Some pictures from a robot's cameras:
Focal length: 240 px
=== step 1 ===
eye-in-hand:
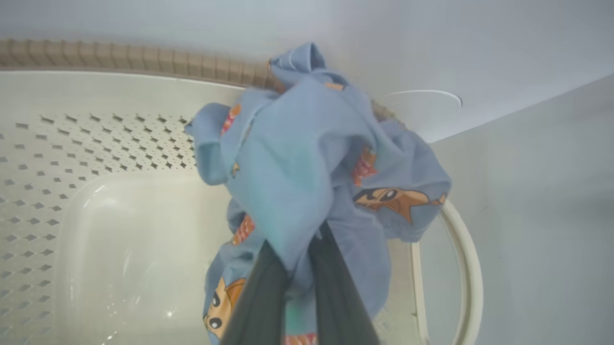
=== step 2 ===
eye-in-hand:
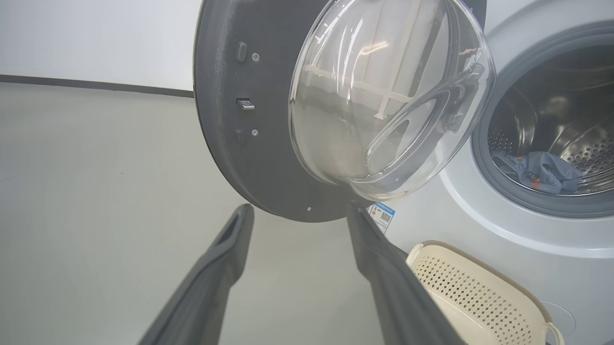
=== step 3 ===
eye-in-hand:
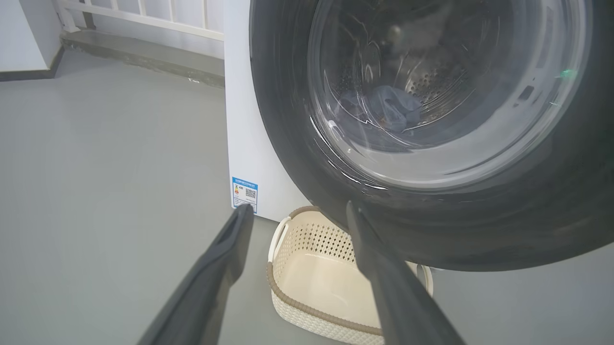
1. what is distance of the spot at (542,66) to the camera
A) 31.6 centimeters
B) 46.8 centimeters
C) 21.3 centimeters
A)
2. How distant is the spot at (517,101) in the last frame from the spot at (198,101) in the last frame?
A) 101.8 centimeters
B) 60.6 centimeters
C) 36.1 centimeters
A)
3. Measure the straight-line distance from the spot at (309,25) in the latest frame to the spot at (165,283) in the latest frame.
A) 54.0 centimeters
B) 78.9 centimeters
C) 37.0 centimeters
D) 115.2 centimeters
A)
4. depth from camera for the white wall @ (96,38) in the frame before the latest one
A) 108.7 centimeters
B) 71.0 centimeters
A)
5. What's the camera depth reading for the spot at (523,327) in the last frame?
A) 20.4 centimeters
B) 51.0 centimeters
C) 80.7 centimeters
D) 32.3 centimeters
B)
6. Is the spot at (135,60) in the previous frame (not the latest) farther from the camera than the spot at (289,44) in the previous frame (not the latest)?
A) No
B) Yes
B)
